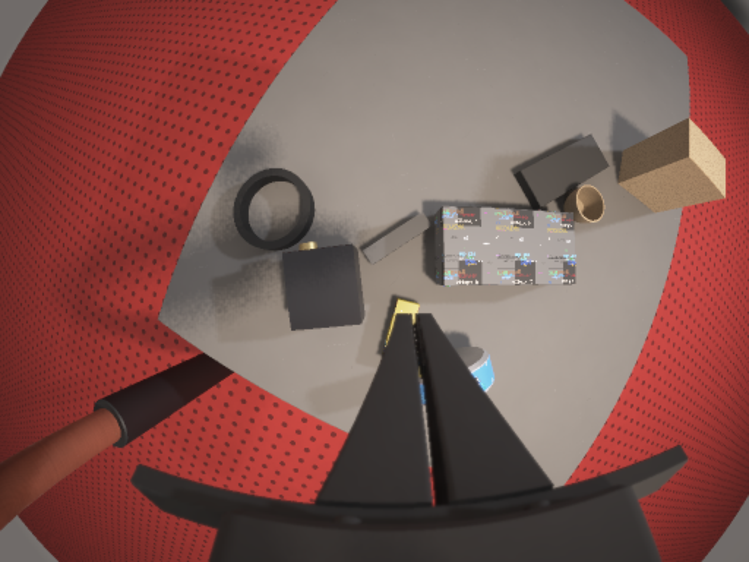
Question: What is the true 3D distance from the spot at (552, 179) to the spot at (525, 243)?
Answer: ~4.2 inches.

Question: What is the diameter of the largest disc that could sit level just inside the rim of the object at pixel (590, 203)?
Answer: ~1.7 inches.

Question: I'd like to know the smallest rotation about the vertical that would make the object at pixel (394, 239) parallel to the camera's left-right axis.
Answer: ~33 deg.

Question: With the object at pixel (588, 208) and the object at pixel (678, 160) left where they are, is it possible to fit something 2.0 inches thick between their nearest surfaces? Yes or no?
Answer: Yes.

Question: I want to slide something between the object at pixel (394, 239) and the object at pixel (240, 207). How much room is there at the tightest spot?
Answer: ~2.7 inches.

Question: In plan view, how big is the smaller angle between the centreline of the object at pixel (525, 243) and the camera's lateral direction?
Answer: ~0 deg.

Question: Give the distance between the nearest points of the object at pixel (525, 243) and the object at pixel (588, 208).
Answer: ~0.6 inches.

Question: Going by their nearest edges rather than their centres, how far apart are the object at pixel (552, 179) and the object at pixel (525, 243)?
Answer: ~0.4 inches.

